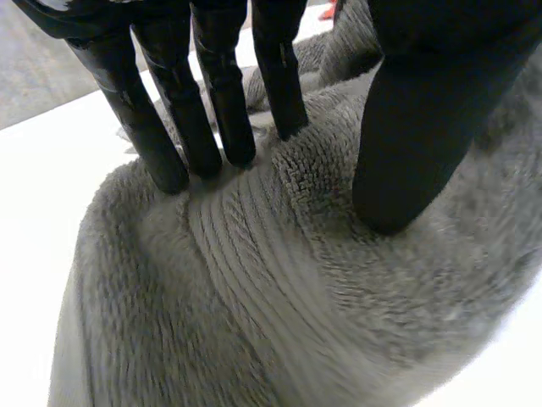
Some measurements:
- farther from camera (the spot at pixel [19, 130] vs the spot at pixel [63, 71]): The spot at pixel [63, 71].
- sensor-to-spot at pixel [69, 90] distance: 616 mm.
- the spot at pixel [83, 113] range from camera: 493 mm.
- which farther the spot at pixel [49, 144] vs the spot at pixel [63, 52]: The spot at pixel [63, 52].
- depth to the spot at pixel [32, 105]: 586 mm.
